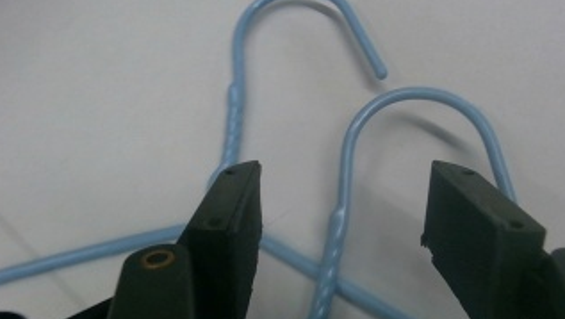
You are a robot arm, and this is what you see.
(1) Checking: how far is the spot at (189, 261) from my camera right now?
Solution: 6.6 centimetres
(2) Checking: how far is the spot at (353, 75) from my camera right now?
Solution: 14.5 centimetres
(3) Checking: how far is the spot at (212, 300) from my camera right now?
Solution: 7.2 centimetres
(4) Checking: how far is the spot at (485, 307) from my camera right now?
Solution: 7.1 centimetres
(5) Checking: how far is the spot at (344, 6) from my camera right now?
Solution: 15.2 centimetres
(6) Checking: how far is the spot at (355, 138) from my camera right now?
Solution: 13.5 centimetres
